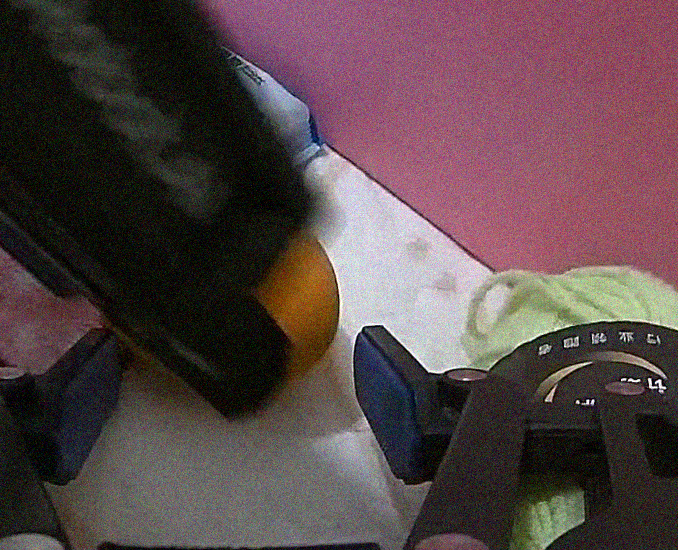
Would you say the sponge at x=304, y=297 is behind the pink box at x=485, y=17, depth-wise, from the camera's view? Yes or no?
no

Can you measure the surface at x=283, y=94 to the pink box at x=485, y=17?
68 millimeters

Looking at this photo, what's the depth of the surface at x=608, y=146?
192 millimeters

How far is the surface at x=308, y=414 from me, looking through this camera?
169 millimeters

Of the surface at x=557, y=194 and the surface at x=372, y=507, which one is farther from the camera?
the surface at x=557, y=194

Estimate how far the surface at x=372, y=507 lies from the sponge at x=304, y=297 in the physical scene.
53 millimeters

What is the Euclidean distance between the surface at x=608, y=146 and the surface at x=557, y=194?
23 millimeters

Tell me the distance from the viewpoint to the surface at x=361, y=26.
206 millimeters

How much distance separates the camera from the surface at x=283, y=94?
218 millimeters

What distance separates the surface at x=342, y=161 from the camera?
236 millimeters

